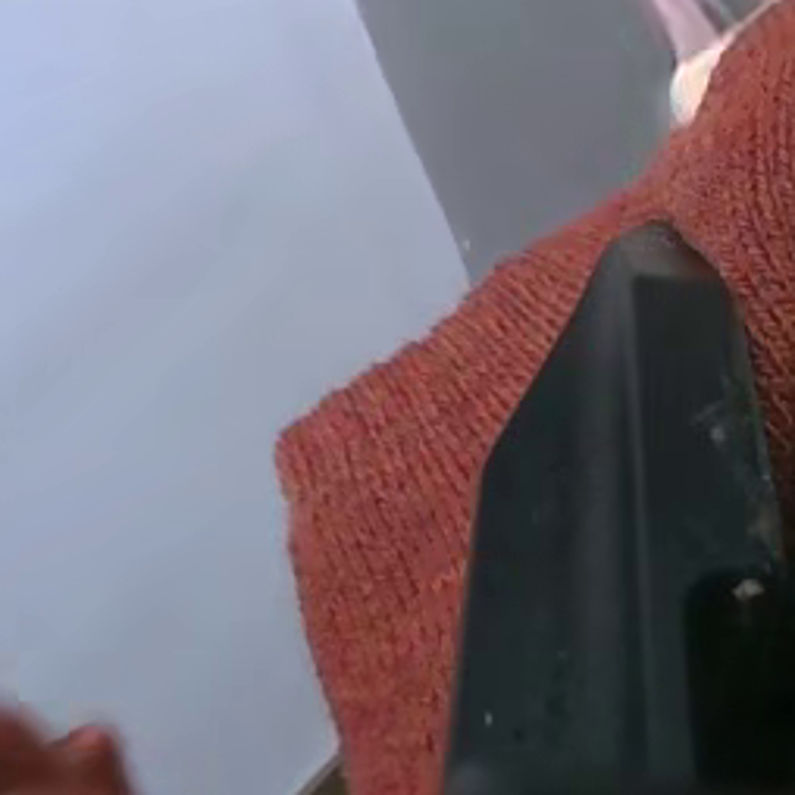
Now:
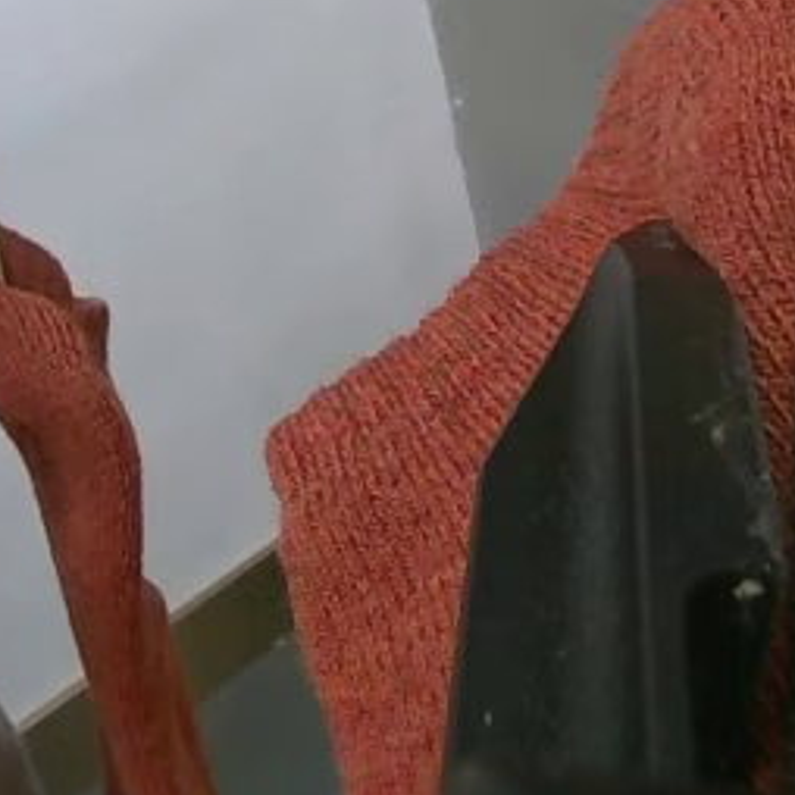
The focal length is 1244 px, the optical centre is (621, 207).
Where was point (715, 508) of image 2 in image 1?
on the gripper
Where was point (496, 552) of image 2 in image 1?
on the gripper
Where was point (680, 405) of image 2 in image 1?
on the gripper
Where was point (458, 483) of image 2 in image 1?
on the gripper
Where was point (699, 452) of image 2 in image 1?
on the gripper
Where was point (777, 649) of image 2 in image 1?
on the gripper
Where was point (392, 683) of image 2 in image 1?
on the gripper
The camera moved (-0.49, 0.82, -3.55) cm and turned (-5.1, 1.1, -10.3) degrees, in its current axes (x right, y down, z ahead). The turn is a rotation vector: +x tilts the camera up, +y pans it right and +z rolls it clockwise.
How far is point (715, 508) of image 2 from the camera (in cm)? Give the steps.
Same point in image 1: it moves with the camera, so can't triangulate
Depth ≈ 6.3 cm
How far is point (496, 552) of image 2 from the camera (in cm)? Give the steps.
Same point in image 1: it moves with the camera, so can't triangulate
Depth ≈ 6.7 cm
